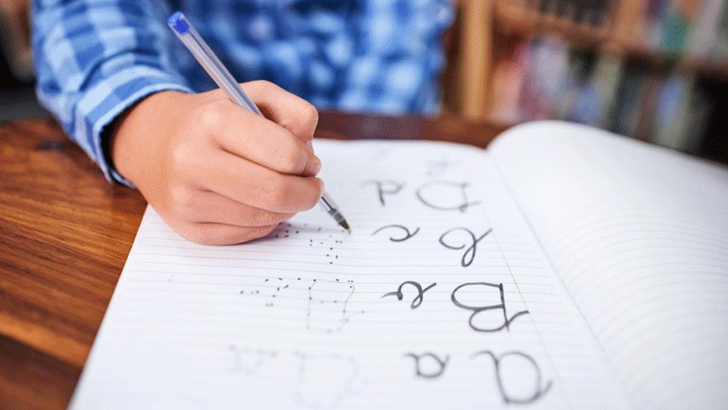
### I need to know if the notebook page located at [355, 305] is closer than 20 in to the camera.
Yes

### How far off is the ballpoint pen from whoever took this picture, in inches? A rough figure will do.
Around 11 in.

### From where this photo was taken, how far away is the spot at pixel [83, 224], in inches? A rough figure will do.
Roughly 13 in.

### Is the spot at pixel [196, 348] nearer than 20 in to the camera or not?
Yes

### Depth of the spot at pixel [659, 228] from the viewer, in inches? A rough figure will do.
Roughly 13 in from the viewpoint.

